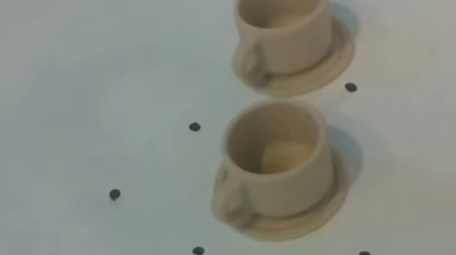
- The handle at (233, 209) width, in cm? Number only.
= 3.0
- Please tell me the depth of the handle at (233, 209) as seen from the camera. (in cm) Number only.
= 42.9
